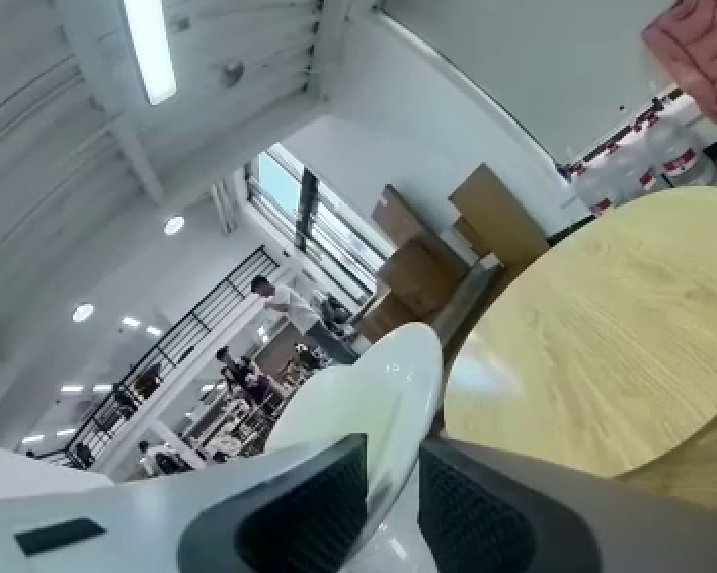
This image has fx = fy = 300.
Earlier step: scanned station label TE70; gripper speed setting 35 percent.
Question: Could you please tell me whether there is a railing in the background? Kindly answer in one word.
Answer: Yes

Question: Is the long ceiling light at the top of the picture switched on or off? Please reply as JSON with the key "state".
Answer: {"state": "on"}

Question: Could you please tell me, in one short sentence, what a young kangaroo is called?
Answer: A young kangaroo is called a joey.

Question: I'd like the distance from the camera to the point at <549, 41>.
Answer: 4.7 ft.

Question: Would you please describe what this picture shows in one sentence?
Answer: A tilted view from a gripper shows a white, rounded object by its jaws next to a round wooden tabletop, in a bright indoor space with people, cardboard and a railing in the background.

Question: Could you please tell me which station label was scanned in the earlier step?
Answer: The station label scanned was TE70.

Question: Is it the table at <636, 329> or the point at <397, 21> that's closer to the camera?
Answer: The table at <636, 329>.

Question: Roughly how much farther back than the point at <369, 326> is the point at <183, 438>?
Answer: 7.5 ft.

